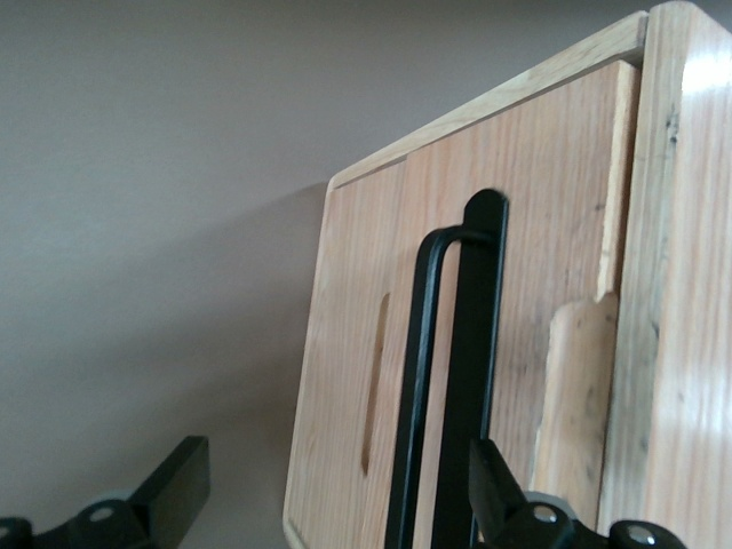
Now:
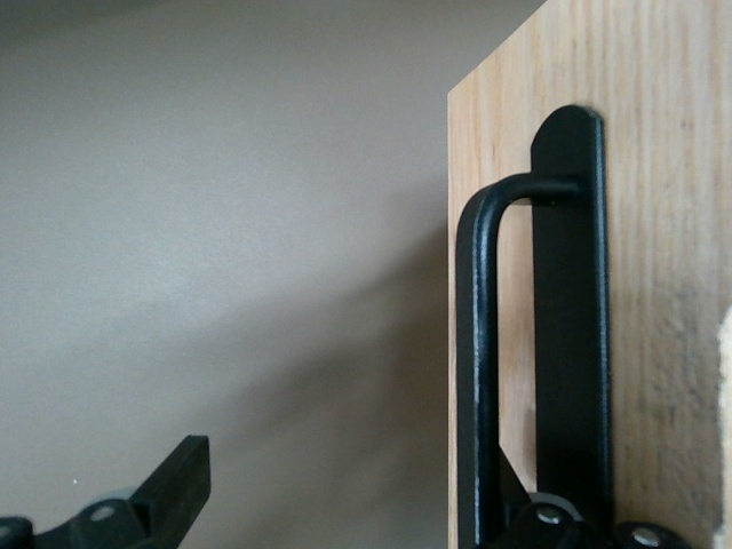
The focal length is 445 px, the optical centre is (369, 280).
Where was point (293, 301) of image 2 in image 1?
[23, 273]
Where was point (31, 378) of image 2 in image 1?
out of view
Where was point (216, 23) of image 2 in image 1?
out of view
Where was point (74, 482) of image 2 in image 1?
out of view
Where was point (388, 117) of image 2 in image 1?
[165, 104]
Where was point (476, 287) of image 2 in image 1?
moved
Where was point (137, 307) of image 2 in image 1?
out of view
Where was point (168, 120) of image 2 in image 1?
out of view
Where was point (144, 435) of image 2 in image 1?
out of view
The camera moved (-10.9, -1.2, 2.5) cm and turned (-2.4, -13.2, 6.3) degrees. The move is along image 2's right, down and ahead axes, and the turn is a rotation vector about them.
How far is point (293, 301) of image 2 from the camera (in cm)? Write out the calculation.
Match in image 1: (23, 273)
Lens distortion: small
Without the rotation = (23, 273) rotated by (2.4, 13.2, -6.3) degrees = (165, 284)
Parallax in x = 165 - 293 = -128 px
Pixels from centre = 165 - 369 = -204 px
Depth = (focal length × move right - pixels from centre × move ahead) / parallax = (445 × (-10.9) - (-204) × 2.5) / (-128) = (-4850.5 - (-510)) / (-128) = -4340.5 / (-128) = 33.9 cm
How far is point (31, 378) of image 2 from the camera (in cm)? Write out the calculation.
Match in image 1: out of view, so can't triangulate
Depth by eye ≈ 28.5 cm
